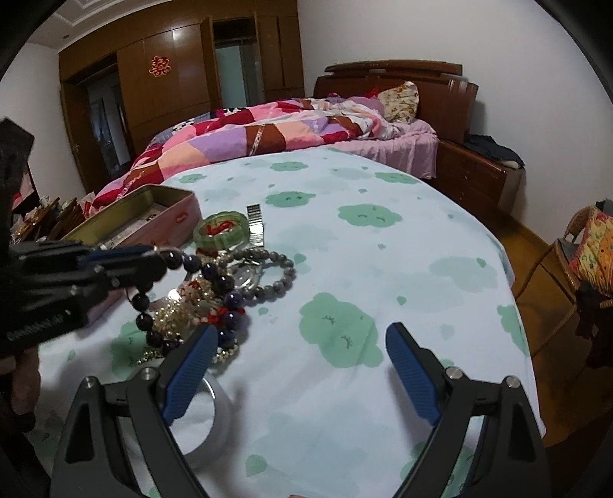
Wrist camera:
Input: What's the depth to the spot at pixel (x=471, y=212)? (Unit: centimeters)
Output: Approx. 113.8 centimeters
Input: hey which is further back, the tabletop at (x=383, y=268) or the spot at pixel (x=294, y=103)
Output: The spot at pixel (x=294, y=103)
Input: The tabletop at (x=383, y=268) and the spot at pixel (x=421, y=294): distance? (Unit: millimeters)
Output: Approx. 40 millimeters
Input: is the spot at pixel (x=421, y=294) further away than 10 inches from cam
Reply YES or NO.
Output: NO
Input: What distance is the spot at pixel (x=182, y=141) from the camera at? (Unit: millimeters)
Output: Approx. 947 millimeters
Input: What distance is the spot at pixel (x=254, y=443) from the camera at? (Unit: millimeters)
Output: Approx. 93 millimeters
